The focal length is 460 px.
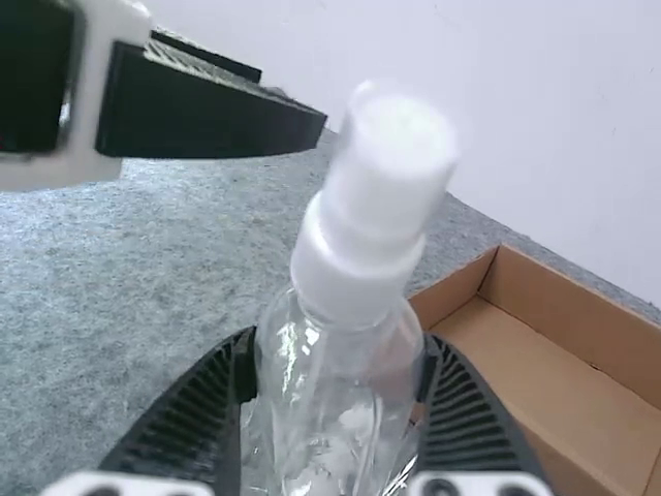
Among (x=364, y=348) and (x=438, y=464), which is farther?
(x=364, y=348)

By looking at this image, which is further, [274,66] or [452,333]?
[274,66]

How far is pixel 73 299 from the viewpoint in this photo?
0.943 feet

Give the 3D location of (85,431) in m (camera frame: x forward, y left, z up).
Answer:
(0.222, 0.121, -0.087)

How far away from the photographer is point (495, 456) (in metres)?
0.082

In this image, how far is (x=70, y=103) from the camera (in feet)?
0.250

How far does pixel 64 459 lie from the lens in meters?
0.210

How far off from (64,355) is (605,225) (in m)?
0.444

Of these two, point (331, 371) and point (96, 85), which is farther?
point (331, 371)

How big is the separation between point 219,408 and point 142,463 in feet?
0.065

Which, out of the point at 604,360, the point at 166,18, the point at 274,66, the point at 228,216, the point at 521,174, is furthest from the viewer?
the point at 166,18

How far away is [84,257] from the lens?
31.9cm

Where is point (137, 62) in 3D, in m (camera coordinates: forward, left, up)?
(0.078, 0.034, 0.031)

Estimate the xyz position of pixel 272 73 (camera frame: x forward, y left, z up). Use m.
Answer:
(0.714, 0.104, 0.268)

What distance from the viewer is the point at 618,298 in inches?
16.68

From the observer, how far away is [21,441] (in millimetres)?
212

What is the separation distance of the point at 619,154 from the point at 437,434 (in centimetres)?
41.1

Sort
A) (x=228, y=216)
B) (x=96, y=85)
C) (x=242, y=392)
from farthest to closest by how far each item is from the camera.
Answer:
(x=228, y=216), (x=242, y=392), (x=96, y=85)

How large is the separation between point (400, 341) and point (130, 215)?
0.317 metres

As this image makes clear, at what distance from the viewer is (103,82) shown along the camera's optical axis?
0.253 feet

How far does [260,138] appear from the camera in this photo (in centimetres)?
10.4

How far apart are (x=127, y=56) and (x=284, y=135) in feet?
0.131

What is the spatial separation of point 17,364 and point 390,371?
0.224 m
